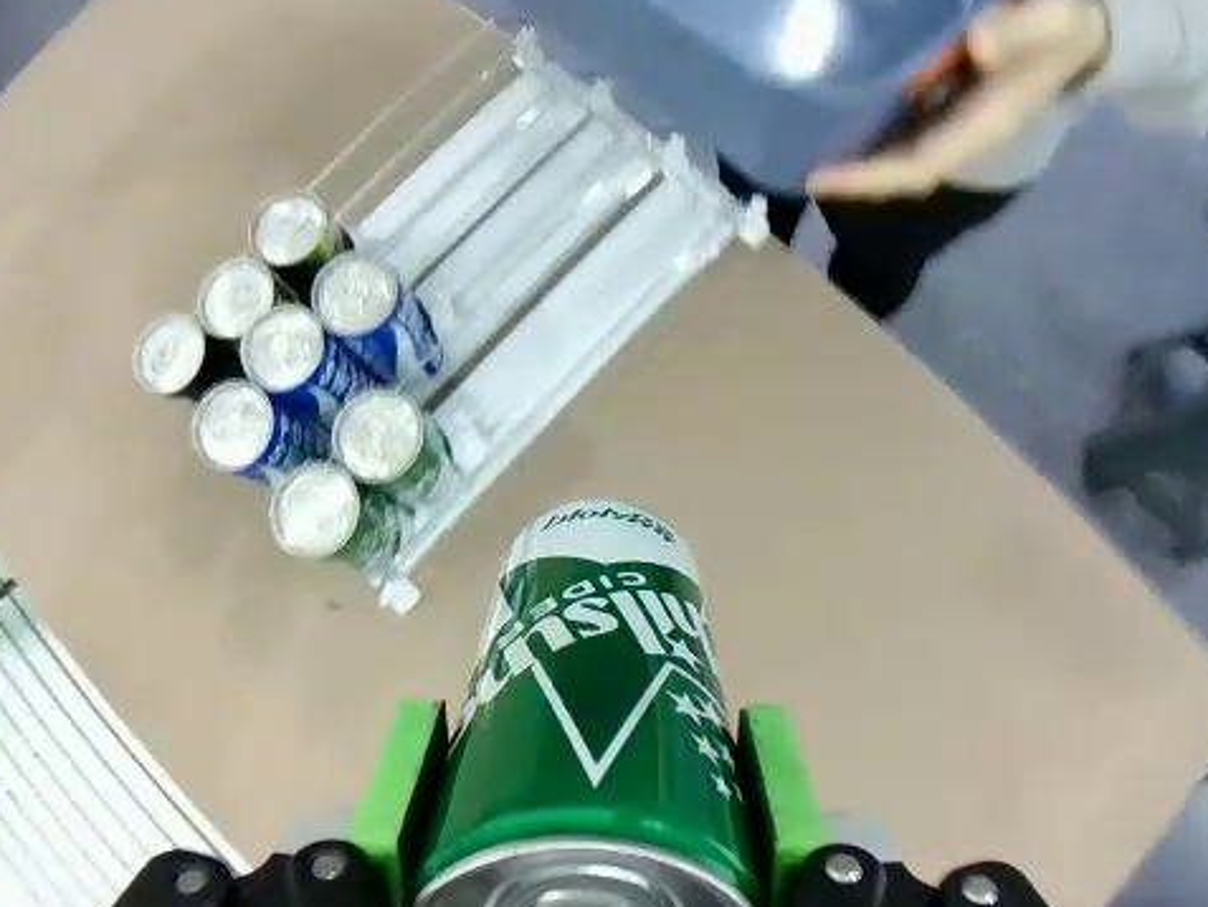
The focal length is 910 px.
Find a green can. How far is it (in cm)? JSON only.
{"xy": [586, 905], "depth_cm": 9.6}
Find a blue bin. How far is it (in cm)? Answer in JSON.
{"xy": [761, 8], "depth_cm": 41.9}
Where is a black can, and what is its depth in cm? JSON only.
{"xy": [181, 363], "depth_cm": 52.2}
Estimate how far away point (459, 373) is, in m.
0.635
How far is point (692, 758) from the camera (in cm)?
11.5
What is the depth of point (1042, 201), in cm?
156.6
